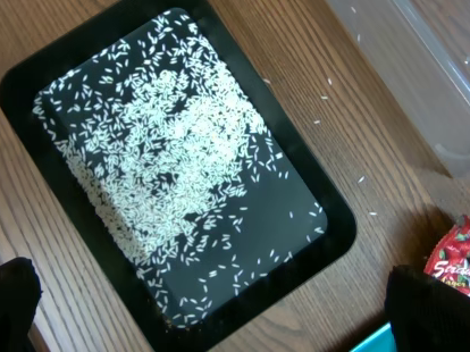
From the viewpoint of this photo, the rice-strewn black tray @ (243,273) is 0.32 m away.
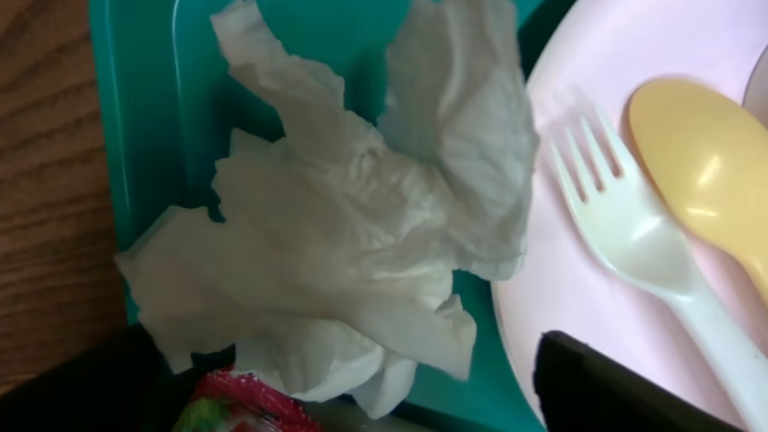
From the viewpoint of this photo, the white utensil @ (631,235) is 0.12 m away.
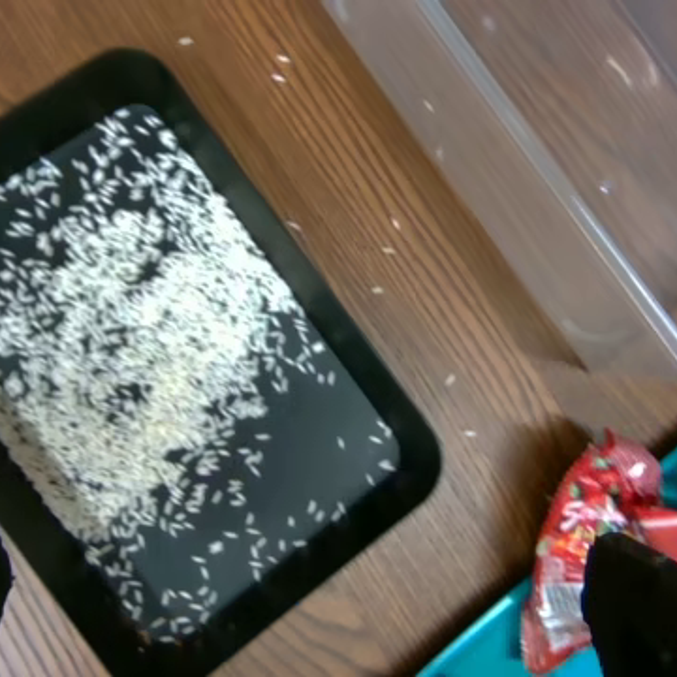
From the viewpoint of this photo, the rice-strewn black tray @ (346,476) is 0.33 m away.
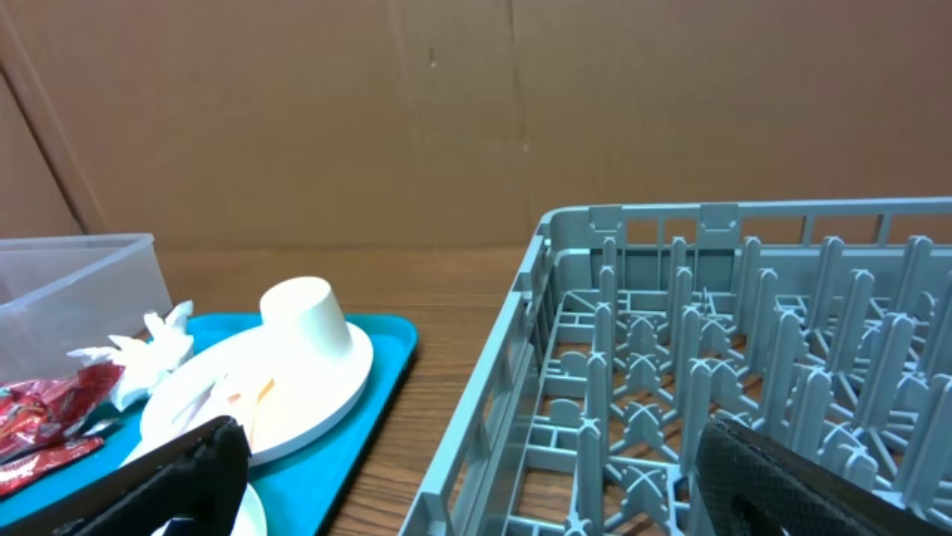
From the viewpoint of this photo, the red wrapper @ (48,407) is 0.38 m away.
